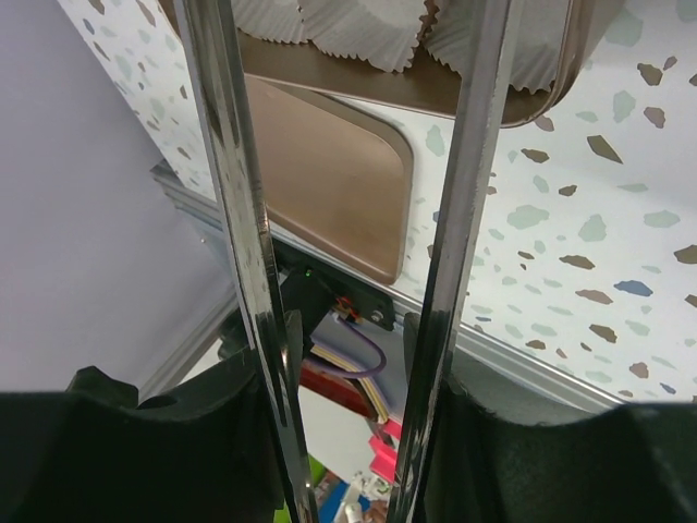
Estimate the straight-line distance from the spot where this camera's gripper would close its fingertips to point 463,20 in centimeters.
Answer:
12.0

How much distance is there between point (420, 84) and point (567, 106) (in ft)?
0.224

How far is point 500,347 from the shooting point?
38.2 cm

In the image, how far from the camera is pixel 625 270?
9.10 inches

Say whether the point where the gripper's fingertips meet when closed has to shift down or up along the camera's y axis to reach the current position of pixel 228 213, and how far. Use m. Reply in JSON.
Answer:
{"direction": "up", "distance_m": 0.026}

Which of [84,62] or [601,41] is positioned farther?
[84,62]

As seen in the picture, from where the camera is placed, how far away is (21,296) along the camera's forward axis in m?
0.512

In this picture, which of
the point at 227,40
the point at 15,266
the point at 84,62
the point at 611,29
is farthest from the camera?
the point at 15,266

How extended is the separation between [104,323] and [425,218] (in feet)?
1.771

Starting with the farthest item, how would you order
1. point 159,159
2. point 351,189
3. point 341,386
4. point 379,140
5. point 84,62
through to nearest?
point 341,386, point 159,159, point 84,62, point 351,189, point 379,140

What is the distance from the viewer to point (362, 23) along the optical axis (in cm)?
17.7

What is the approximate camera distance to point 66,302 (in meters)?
0.563

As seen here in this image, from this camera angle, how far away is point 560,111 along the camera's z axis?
18.4cm

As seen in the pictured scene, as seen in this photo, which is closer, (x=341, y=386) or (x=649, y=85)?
(x=649, y=85)

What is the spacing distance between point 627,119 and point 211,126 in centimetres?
17.4

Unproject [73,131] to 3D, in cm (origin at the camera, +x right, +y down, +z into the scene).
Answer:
(-32.6, -15.7, 48.6)

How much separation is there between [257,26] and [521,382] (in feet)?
1.214

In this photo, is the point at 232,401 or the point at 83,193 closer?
the point at 232,401

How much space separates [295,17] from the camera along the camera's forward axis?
8.22 inches

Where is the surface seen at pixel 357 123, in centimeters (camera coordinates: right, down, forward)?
(0.0, -8.7, 25.9)

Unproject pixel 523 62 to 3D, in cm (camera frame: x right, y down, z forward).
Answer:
(5.6, -6.9, 14.2)

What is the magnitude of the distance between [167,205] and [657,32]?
0.623 metres

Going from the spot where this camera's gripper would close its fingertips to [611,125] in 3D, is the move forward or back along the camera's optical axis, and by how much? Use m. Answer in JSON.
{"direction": "forward", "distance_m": 0.027}

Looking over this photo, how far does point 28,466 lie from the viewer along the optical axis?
0.031 m

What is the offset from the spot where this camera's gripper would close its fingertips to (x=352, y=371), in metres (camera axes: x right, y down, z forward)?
(-0.006, 0.146, 0.535)

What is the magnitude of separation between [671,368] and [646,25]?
219 millimetres

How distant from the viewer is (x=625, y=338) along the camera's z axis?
273 millimetres
